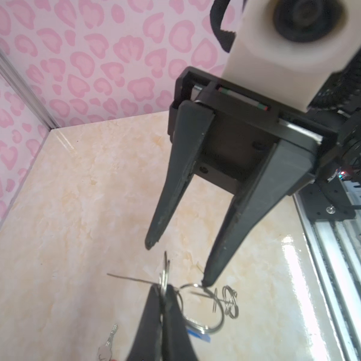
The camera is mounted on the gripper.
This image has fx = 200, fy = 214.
**Say whether the silver key at (x=108, y=339) is left of the gripper. Return a boolean.**
true

**By how much should the gripper move forward to bring its tips level with the silver key at (x=108, y=339)? (Unit: cm)**
13.2 cm

**How should the TCP move vertically in its camera image, up or down, to point straight at the silver key at (x=108, y=339)?**
down

